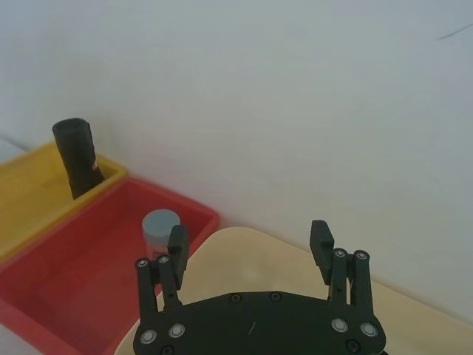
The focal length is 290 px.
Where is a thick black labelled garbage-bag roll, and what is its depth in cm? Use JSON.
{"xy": [72, 134], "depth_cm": 39.7}
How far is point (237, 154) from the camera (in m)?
0.379
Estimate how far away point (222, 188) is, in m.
0.419
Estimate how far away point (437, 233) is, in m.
0.299
